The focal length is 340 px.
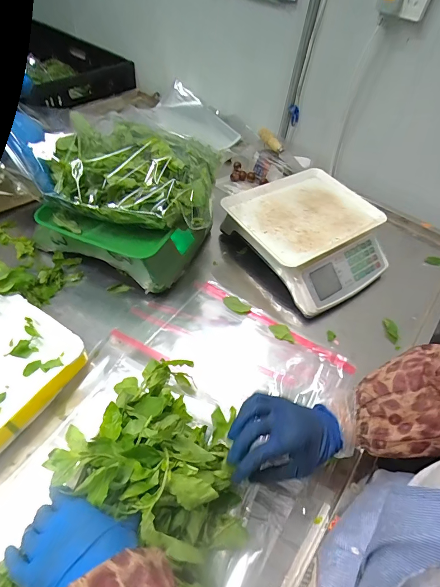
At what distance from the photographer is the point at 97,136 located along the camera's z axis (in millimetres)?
563

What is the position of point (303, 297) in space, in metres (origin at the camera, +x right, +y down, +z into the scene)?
(0.147, 0.007, 0.596)

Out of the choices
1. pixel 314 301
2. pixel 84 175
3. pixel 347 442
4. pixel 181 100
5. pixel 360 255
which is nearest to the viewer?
pixel 347 442

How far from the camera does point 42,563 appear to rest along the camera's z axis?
0.950 feet

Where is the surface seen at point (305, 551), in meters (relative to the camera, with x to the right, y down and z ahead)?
(0.098, 0.297, 0.387)

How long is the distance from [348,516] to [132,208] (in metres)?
0.474

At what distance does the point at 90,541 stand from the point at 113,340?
0.289 m

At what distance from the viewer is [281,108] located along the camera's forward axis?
0.899 m

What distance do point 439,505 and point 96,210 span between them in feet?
1.659

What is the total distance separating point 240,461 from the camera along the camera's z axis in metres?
0.372

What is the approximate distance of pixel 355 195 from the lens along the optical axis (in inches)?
28.24

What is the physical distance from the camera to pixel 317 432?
0.382 m

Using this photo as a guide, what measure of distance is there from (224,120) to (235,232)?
51.7 centimetres

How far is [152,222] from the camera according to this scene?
0.532 m

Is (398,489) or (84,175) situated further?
(84,175)

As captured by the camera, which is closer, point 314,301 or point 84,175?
point 84,175

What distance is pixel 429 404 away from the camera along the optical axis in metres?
0.354

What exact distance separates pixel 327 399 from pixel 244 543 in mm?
191

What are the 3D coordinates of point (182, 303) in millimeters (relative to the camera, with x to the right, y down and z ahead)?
(-68, 18, 613)

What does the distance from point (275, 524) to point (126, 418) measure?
0.727 feet

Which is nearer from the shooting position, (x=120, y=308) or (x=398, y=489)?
(x=398, y=489)

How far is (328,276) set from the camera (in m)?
0.612

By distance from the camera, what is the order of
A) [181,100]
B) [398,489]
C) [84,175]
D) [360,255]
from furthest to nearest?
1. [181,100]
2. [360,255]
3. [84,175]
4. [398,489]
